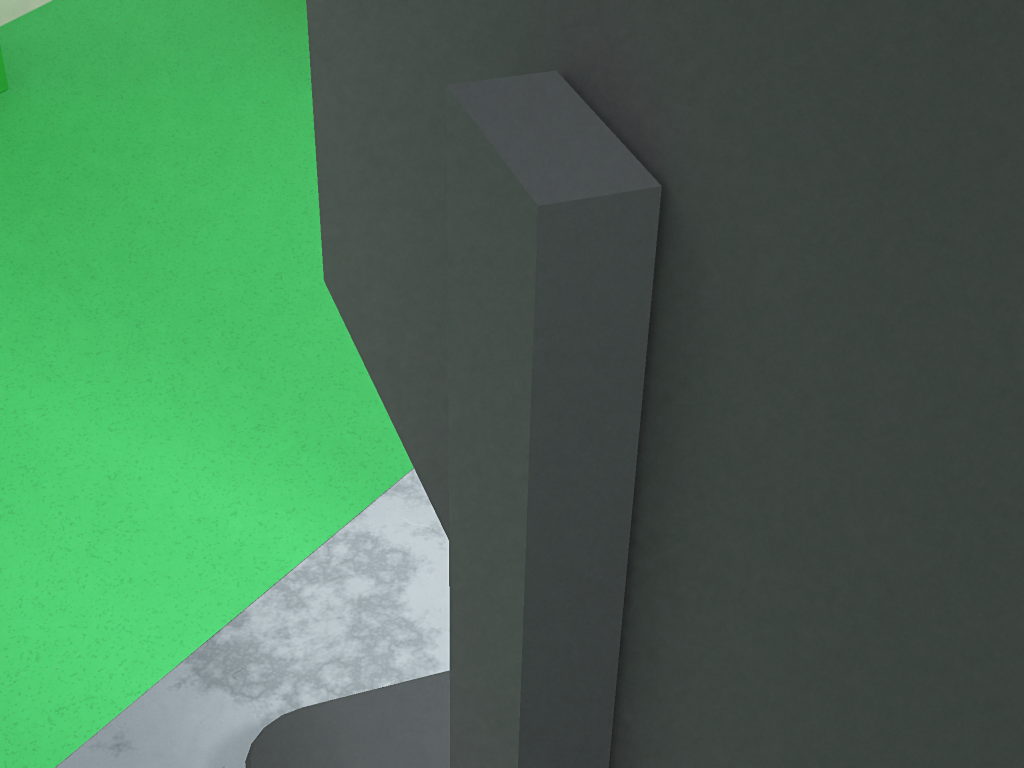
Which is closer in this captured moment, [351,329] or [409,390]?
[409,390]

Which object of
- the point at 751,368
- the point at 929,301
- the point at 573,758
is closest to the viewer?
the point at 929,301

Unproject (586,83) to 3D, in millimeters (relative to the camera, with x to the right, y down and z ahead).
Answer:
(16, -63, 309)

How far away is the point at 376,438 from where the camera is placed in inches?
66.81

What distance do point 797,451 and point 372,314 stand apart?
32.5cm

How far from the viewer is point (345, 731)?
0.516m

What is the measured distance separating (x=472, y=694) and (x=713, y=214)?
182mm

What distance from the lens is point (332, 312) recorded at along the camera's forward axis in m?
1.908

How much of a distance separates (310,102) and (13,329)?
0.739 metres

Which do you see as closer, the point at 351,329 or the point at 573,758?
the point at 573,758

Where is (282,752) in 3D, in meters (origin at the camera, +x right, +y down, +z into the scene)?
(-0.079, 0.127, 0.508)

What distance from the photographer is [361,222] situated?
0.545 m

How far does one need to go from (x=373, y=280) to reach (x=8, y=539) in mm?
1128

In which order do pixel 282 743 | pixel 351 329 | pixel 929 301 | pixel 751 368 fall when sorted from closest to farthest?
pixel 929 301, pixel 751 368, pixel 282 743, pixel 351 329

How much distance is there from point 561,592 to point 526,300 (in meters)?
0.078

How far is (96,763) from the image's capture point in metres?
0.515

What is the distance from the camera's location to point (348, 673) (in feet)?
1.808

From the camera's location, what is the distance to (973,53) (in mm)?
184

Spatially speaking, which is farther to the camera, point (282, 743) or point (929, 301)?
point (282, 743)

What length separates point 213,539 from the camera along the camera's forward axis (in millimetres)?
1552

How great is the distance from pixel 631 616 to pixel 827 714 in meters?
0.091

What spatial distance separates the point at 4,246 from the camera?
2024mm

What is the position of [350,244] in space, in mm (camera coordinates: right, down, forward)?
(-63, -54, 571)
